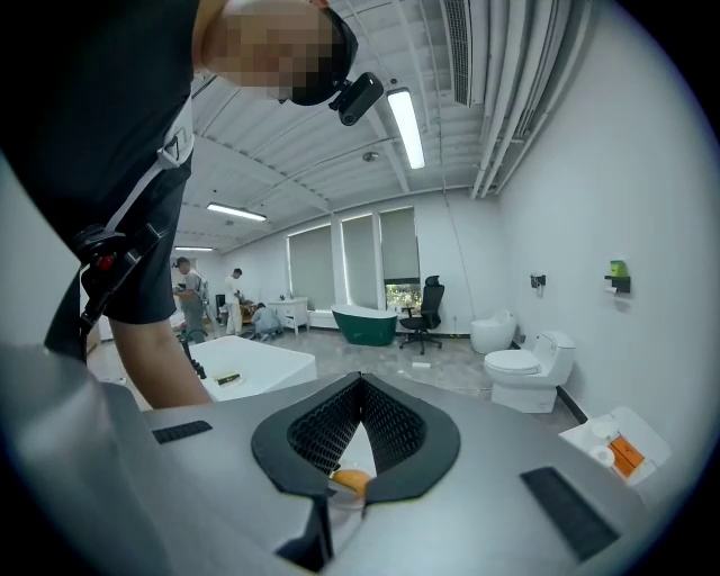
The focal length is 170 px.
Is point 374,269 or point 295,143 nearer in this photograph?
point 295,143

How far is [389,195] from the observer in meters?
2.856

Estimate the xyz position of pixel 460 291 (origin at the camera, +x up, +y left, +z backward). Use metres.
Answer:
(-0.053, -1.708, -2.704)

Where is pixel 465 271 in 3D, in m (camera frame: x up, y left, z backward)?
(0.298, -1.777, -2.661)

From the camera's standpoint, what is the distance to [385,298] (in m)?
3.393

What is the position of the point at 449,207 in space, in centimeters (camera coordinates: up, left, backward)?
(147.2, -157.5, -269.9)

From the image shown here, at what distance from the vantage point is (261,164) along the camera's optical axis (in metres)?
1.817

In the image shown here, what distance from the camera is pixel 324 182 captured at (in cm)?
261.2

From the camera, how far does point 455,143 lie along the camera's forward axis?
164.4cm

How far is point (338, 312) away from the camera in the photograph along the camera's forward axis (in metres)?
2.876

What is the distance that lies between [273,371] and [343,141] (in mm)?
2500

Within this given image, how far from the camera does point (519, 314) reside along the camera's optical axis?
1.894m

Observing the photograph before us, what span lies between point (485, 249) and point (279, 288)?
4.877 m

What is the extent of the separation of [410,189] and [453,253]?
4.515ft

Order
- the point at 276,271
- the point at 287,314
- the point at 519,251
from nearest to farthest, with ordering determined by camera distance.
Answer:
the point at 519,251
the point at 287,314
the point at 276,271

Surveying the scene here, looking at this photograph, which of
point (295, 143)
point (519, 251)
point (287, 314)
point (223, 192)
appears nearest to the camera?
point (295, 143)

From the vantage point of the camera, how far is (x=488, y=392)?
1.270 meters

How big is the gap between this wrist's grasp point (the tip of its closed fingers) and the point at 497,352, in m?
1.711

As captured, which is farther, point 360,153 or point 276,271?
point 276,271

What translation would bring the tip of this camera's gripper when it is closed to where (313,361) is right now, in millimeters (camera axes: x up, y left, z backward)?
(-492, 359, -1080)

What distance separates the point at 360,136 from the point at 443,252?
221.3 cm

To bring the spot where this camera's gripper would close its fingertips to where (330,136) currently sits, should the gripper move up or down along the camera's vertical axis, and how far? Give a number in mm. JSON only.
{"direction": "up", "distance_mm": 1847}

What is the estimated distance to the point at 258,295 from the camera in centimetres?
487.8

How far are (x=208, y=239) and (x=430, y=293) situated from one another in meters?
6.065

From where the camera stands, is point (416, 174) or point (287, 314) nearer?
point (416, 174)

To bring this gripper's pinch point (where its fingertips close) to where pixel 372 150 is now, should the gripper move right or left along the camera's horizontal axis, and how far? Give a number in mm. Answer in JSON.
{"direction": "right", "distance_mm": 149}

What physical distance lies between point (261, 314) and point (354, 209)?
3.099 metres
